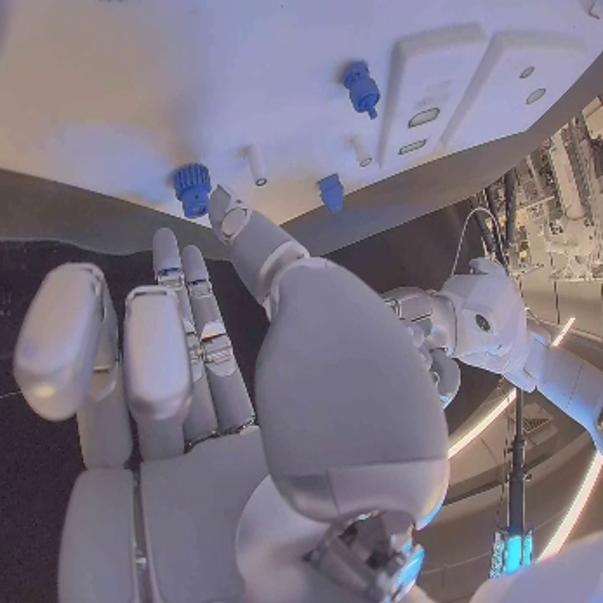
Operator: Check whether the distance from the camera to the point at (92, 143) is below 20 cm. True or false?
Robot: true
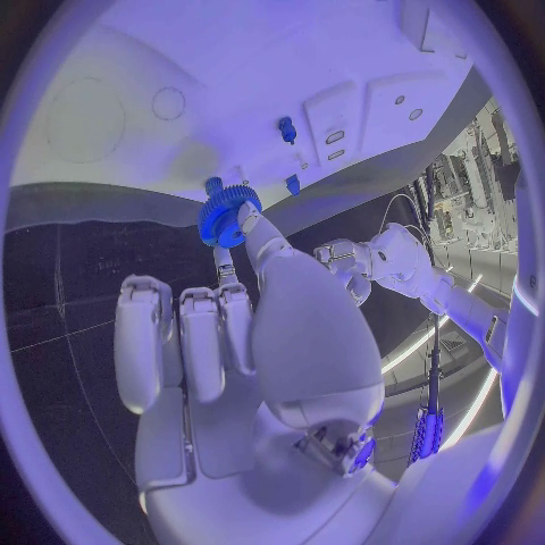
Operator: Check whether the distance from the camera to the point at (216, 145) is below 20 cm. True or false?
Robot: true
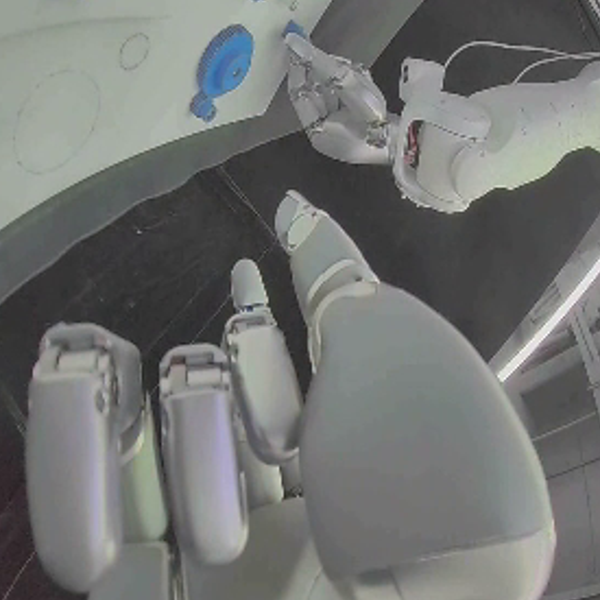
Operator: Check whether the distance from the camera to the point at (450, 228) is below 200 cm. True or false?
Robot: true
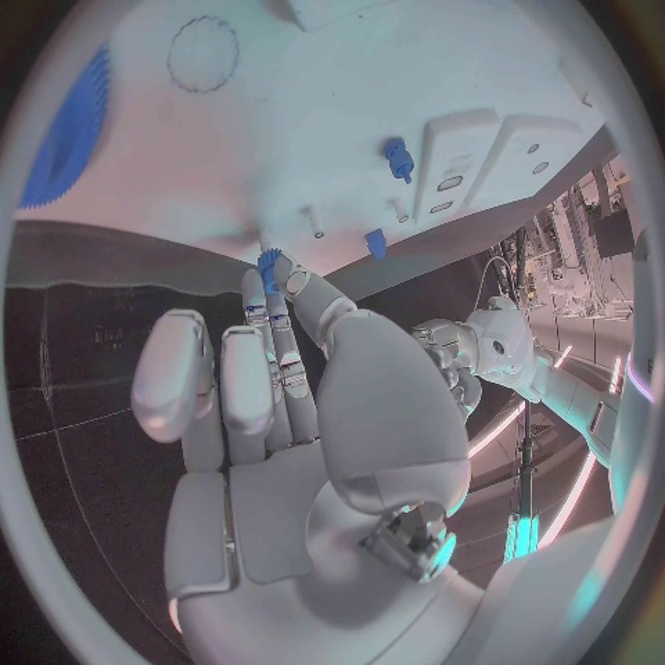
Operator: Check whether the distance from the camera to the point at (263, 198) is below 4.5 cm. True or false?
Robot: false
